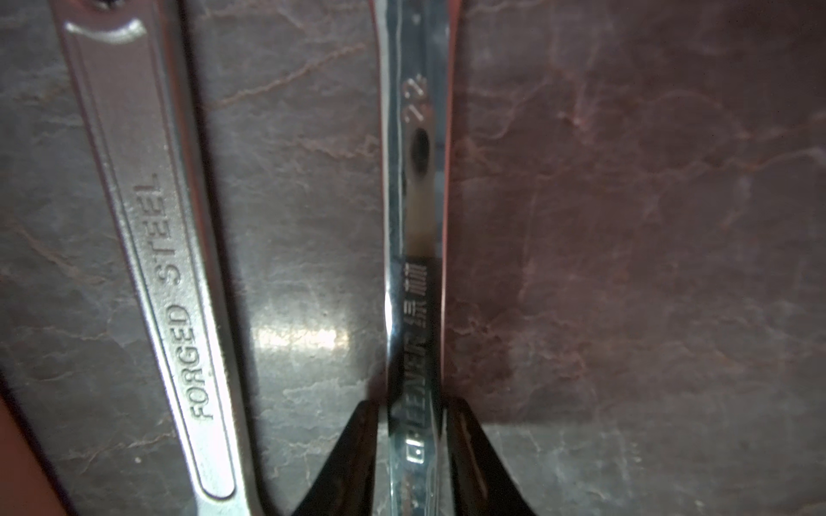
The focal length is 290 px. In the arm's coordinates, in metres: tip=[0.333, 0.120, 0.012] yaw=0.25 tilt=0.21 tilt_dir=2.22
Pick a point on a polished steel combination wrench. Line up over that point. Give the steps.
Polished steel combination wrench: pixel (118, 36)
Going straight down, the gripper lands at: (409, 419)
Gap right in the image ~ -0.068 m
Gap up in the image ~ 0.101 m
Image right, in the arm's axes = (cos(yaw), sin(yaw)) = (cos(0.25), sin(0.25)) = (0.969, 0.247)
Image up, in the arm's axes = (-sin(yaw), cos(yaw)) = (-0.247, 0.969)
Move = gap right * image right + gap up * image up = -0.068 * (0.969, 0.247) + 0.101 * (-0.247, 0.969) = (-0.091, 0.081) m
New position = tip + move = (0.333, 0.120) + (-0.091, 0.081) = (0.242, 0.201) m
Length of the move = sqrt((-0.091)**2 + 0.081**2) = 0.122 m
Lined up to begin with (within 0.02 m)? 0.122 >= 0.02, so no
